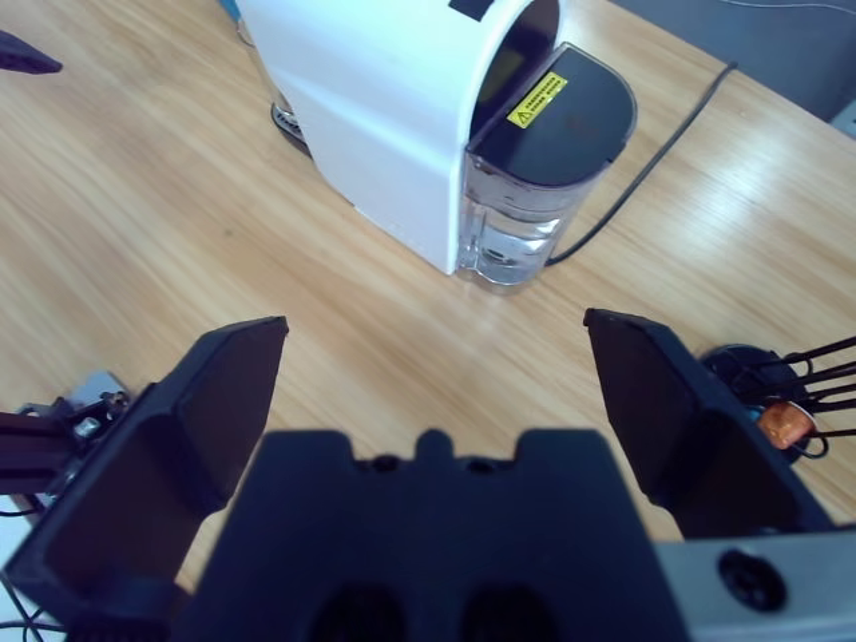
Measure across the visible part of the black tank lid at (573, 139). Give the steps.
Actual size ≈ 6.6 cm
Edges: (523, 93), (603, 167)
Size in the image = √((603 - 523)² + (167 - 93)²) = 109 px
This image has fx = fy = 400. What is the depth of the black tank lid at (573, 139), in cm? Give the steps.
Distance from the camera = focal length × actual size / size in the image = 400 × 6.6 / 109 = 24.2 cm
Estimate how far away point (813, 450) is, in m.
0.34
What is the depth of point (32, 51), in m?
0.24
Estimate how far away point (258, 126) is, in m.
0.44
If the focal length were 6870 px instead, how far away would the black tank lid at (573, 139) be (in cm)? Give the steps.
Distance from the camera = focal length × actual size / size in the image = 6870 × 6.6 / 109 = 416.0 cm
